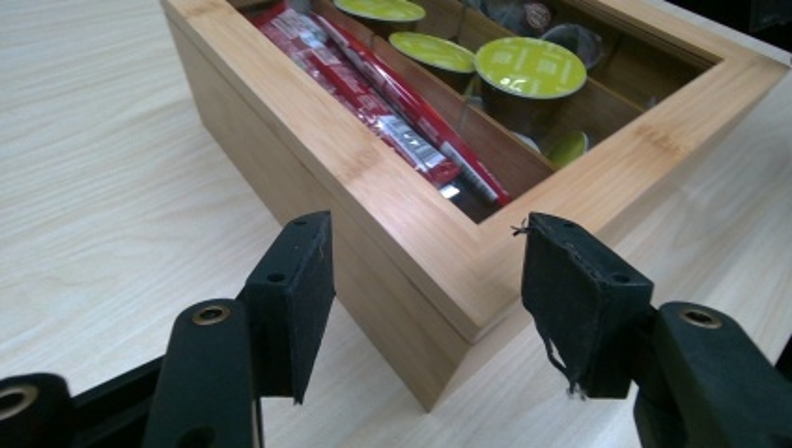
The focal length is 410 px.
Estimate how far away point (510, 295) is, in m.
0.097
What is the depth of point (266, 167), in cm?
19.3
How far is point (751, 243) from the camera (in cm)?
24.4
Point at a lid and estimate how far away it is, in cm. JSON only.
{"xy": [529, 68], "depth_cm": 19.3}
